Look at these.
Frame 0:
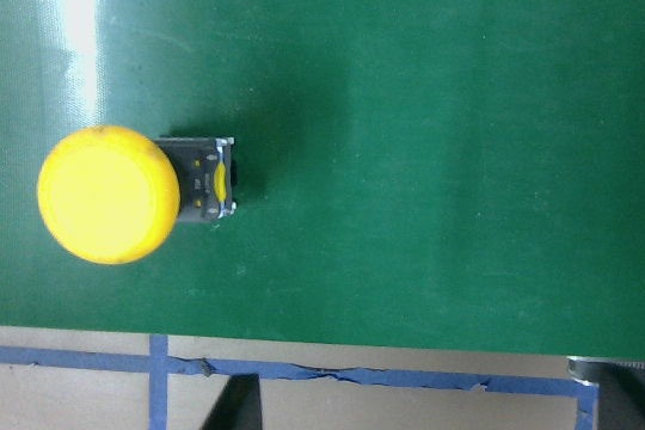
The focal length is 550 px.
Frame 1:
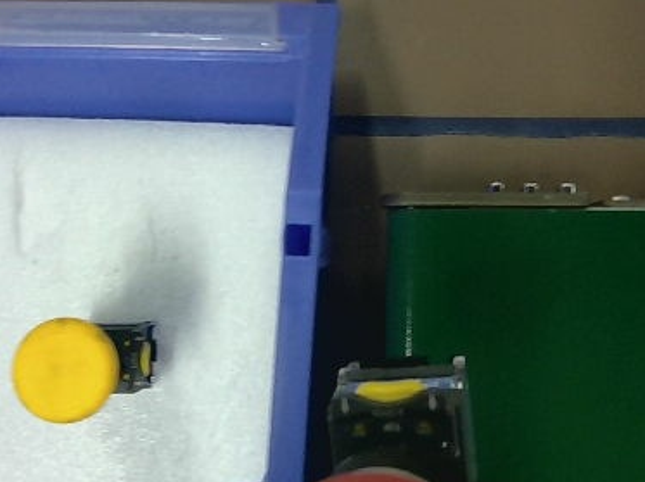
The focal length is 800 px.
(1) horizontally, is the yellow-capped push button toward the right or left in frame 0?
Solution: left
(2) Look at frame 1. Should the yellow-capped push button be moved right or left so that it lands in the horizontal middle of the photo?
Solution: right
